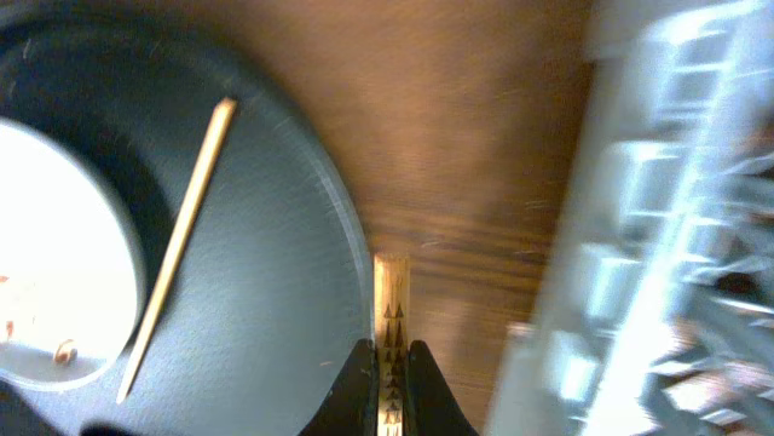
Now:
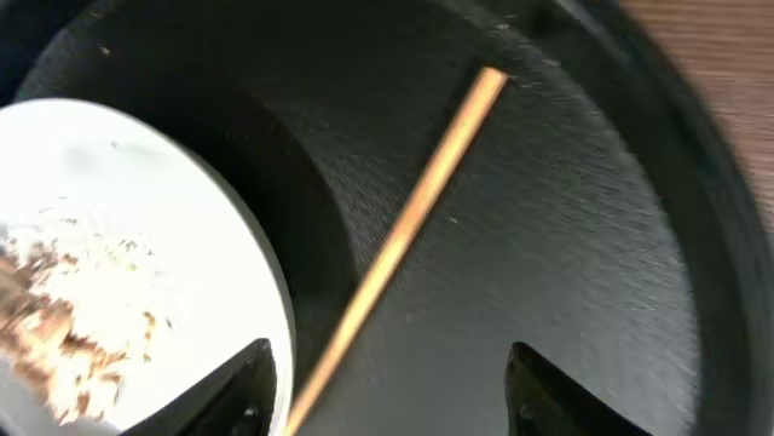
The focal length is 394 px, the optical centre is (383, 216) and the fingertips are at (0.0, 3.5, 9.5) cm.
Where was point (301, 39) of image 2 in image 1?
[126, 83]
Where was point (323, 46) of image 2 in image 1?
[139, 88]
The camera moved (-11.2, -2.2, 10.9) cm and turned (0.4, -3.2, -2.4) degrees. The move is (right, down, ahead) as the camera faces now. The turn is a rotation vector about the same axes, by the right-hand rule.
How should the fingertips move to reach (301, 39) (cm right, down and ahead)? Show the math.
In image 1: (126, 83)
Lens distortion: small
Without the rotation = (126, 83) rotated by (-0.4, 3.2, 2.4) degrees = (162, 81)
Shift in x = 162 − 301 = -139 px
Pixels from centre = 162 − 383 = -221 px
Depth = (focal length × move right − pixels from centre × move ahead) ÷ shift = (394 × (-11.2) − (-221) × 10.9) ÷ (-139) = (-4412.8 − (-2408.9)) ÷ (-139) = -2003.9 ÷ (-139) = 14.4 cm
Right of the camera = (x − centre x) × depth ÷ focal length = (301 − 383) × 14.4 ÷ 394 = -3.0 cm
Down from the camera = (y − centre y) × depth ÷ focal length = (39 − 216) × 14.4 ÷ 394 = -6.5 cm
Offset = (right, down, depth) − fingertips = (-3.0, -6.5, 14.4) − (0.0, 3.5, 9.5) = (-3.0, -10.0, 4.9) cm
Would closing now pinch that exact spot? no
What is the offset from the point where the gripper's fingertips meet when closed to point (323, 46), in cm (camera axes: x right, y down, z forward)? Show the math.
In image 1: (139, 88)
Lens distortion: small
Without the rotation = (139, 88) rotated by (-0.4, 3.2, 2.4) degrees = (174, 86)
Shift in x = 174 − 323 = -149 px
Pixels from centre = 174 − 383 = -209 px
Depth = (focal length × move right − pixels from centre × move ahead) ÷ shift = (394 × (-11.2) − (-209) × 10.9) ÷ (-149) = (-4412.8 − (-2278.1)) ÷ (-149) = -2134.7 ÷ (-149) = 14.3 cm
Right of the camera = (x − centre x) × depth ÷ focal length = (323 − 383) × 14.3 ÷ 394 = -2.2 cm
Down from the camera = (y − centre y) × depth ÷ focal length = (46 − 216) × 14.3 ÷ 394 = -6.2 cm
Offset = (right, down, depth) − fingertips = (-2.2, -6.2, 14.3) − (0.0, 3.5, 9.5) = (-2.2, -9.7, 4.8) cm
Would closing now pinch that exact spot? no
